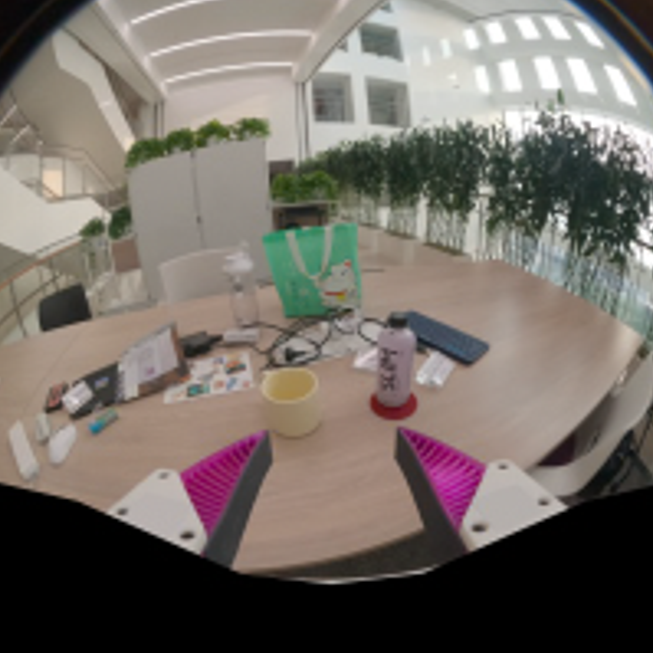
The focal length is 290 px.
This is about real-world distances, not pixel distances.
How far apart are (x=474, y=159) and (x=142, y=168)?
3437 mm

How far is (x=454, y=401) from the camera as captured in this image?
0.496 m

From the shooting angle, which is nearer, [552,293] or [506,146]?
[552,293]

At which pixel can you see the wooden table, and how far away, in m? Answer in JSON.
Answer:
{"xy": [333, 484], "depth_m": 0.369}

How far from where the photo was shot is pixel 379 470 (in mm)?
384

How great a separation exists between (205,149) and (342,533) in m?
3.257

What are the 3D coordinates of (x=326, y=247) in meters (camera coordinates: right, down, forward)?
(-0.001, -0.221, 0.786)

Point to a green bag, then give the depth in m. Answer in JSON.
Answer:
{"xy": [313, 267], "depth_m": 0.805}

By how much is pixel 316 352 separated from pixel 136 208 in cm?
296.9

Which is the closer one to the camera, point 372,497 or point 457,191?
point 372,497

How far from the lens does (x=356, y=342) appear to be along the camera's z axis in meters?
0.710

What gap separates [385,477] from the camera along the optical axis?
37.1 cm

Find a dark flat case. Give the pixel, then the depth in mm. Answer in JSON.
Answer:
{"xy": [444, 339], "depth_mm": 674}

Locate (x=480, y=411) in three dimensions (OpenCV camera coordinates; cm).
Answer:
(28.5, 15.9, 46.0)

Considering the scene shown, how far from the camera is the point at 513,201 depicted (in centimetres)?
197.6

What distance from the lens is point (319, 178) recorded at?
9.715 ft

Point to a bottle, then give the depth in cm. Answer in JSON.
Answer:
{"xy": [395, 365], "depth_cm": 46.6}

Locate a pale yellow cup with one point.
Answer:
[293, 398]

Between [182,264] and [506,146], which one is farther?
[506,146]

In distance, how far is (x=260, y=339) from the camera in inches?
30.20

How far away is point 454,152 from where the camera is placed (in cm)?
235.8

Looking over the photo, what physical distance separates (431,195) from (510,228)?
1.114m
